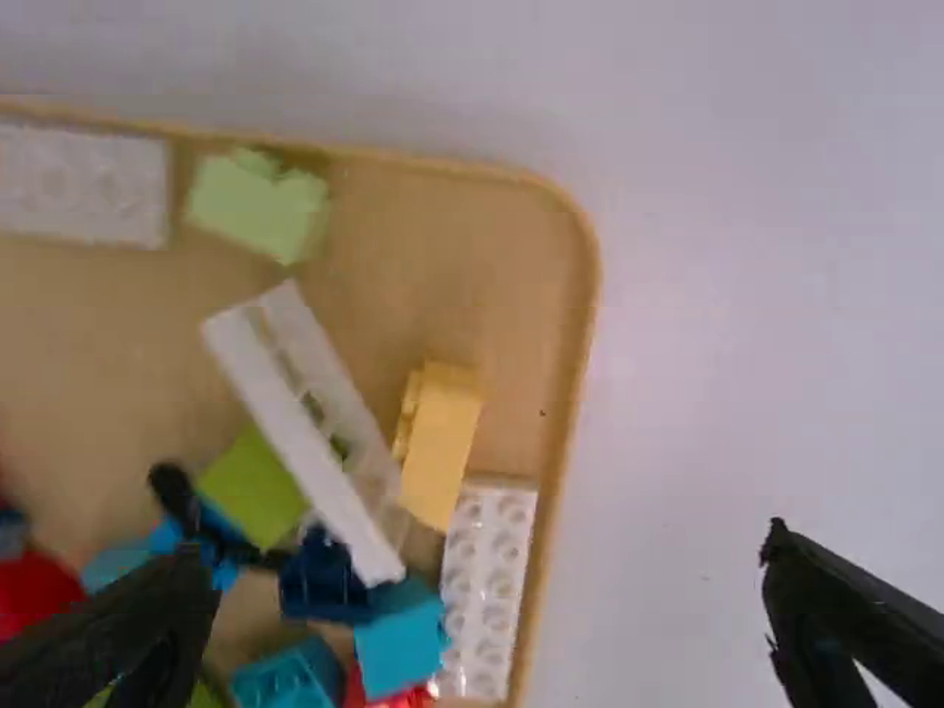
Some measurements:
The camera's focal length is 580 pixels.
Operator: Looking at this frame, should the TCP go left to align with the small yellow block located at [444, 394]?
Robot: Yes
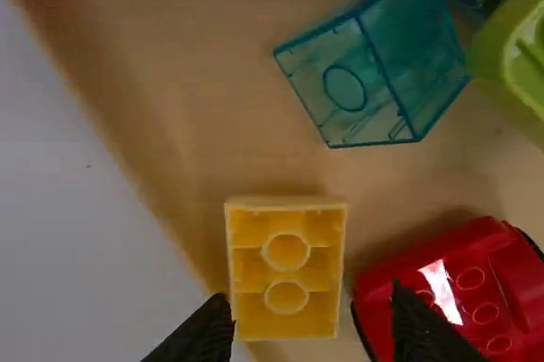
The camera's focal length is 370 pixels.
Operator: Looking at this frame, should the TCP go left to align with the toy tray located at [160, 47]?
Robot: Yes
